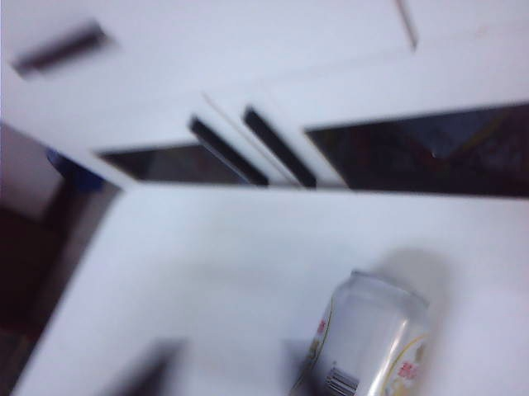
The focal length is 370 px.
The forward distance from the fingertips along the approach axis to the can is 8 cm.
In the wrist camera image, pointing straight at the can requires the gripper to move down.
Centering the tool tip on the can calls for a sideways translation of 6 cm right.
